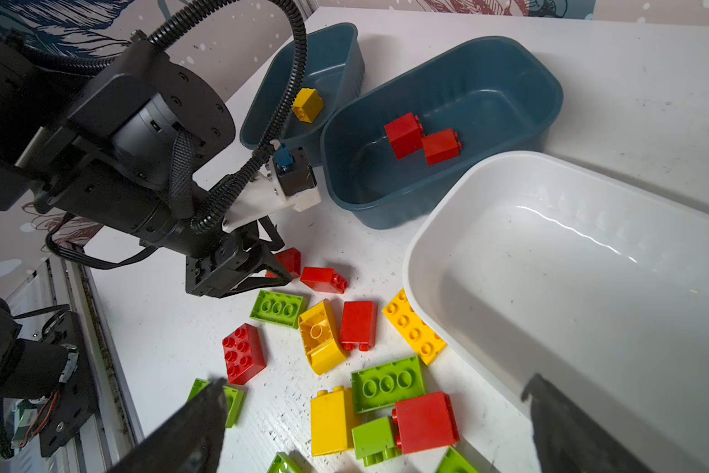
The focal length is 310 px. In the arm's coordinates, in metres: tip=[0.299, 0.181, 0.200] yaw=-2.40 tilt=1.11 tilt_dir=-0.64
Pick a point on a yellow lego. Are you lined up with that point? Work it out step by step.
Yellow lego: at (418, 334)
Where the gripper would land if lowered vertically: (455, 424)
Error right in the picture ≈ -0.025 m
Error up in the picture ≈ 0.065 m
Picture right, in the arm's axes = (cos(yaw), sin(yaw)) = (cos(-2.40), sin(-2.40)) = (-0.737, -0.675)
Picture up, in the arm's axes = (-sin(yaw), cos(yaw)) = (0.675, -0.737)
Move = error right × picture right + error up × picture up = -0.025 × (-0.737, -0.675) + 0.065 × (0.675, -0.737) = (0.062, -0.031) m
Goal = tip + move = (0.299, 0.181) + (0.062, -0.031) = (0.361, 0.150) m
Distance to move = √(0.062² + (-0.031)²) = 0.069 m
Lined up (within 0.02 m)? 0.069 ≥ 0.02, so no
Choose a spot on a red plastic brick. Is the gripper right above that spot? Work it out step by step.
Red plastic brick: at (243, 351)
Where the gripper would land if lowered vertically: (455, 424)
Error right in the picture ≈ -0.212 m
Error up in the picture ≈ 0.066 m
Picture right, in the arm's axes = (cos(yaw), sin(yaw)) = (cos(-2.40), sin(-2.40)) = (-0.737, -0.675)
Picture up, in the arm's axes = (-sin(yaw), cos(yaw)) = (0.675, -0.737)
Move = error right × picture right + error up × picture up = -0.212 × (-0.737, -0.675) + 0.066 × (0.675, -0.737) = (0.201, 0.094) m
Goal = tip + move = (0.299, 0.181) + (0.201, 0.094) = (0.500, 0.275) m
Distance to move = √(0.201² + 0.094²) = 0.222 m
Lined up (within 0.02 m)? 0.222 ≥ 0.02, so no
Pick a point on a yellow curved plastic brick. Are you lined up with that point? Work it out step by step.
Yellow curved plastic brick: at (318, 328)
Where the gripper would land if lowered vertically: (455, 424)
Error right in the picture ≈ -0.124 m
Error up in the picture ≈ 0.079 m
Picture right, in the arm's axes = (cos(yaw), sin(yaw)) = (cos(-2.40), sin(-2.40)) = (-0.737, -0.675)
Picture up, in the arm's axes = (-sin(yaw), cos(yaw)) = (0.675, -0.737)
Move = error right × picture right + error up × picture up = -0.124 × (-0.737, -0.675) + 0.079 × (0.675, -0.737) = (0.145, 0.025) m
Goal = tip + move = (0.299, 0.181) + (0.145, 0.025) = (0.444, 0.206) m
Distance to move = √(0.145² + 0.025²) = 0.147 m
Lined up (within 0.02 m)? 0.147 ≥ 0.02, so no
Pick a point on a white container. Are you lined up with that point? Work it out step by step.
White container: at (572, 279)
Where the gripper would land if lowered vertically: (455, 424)
Error right in the picture ≈ 0.110 m
Error up in the picture ≈ 0.095 m
Picture right, in the arm's axes = (cos(yaw), sin(yaw)) = (cos(-2.40), sin(-2.40)) = (-0.737, -0.675)
Picture up, in the arm's axes = (-sin(yaw), cos(yaw)) = (0.675, -0.737)
Move = error right × picture right + error up × picture up = 0.110 × (-0.737, -0.675) + 0.095 × (0.675, -0.737) = (-0.017, -0.144) m
Goal = tip + move = (0.299, 0.181) + (-0.017, -0.144) = (0.282, 0.037) m
Distance to move = √((-0.017)² + (-0.144)²) = 0.145 m
Lined up (within 0.02 m)? 0.145 ≥ 0.02, so no
